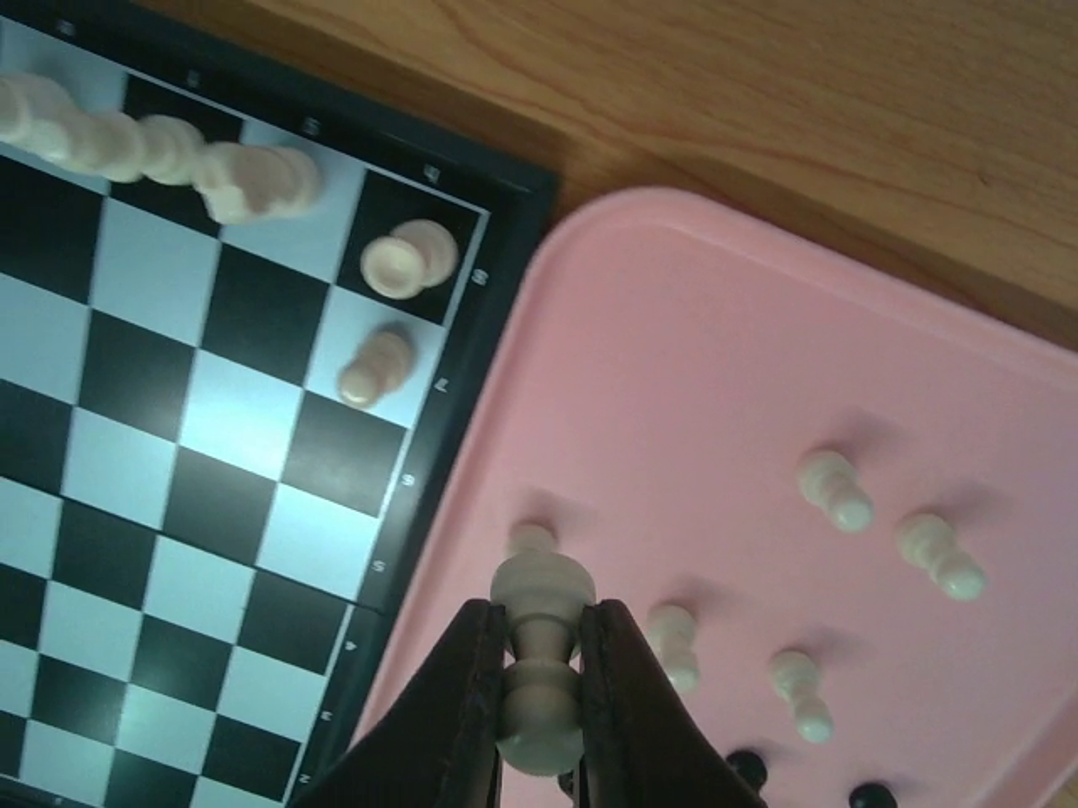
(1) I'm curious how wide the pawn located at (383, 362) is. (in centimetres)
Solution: 1.4 cm
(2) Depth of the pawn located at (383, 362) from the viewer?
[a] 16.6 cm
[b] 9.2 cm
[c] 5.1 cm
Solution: a
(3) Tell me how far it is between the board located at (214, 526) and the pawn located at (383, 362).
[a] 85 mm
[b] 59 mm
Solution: a
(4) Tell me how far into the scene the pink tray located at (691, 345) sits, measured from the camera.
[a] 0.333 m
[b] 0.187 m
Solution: b
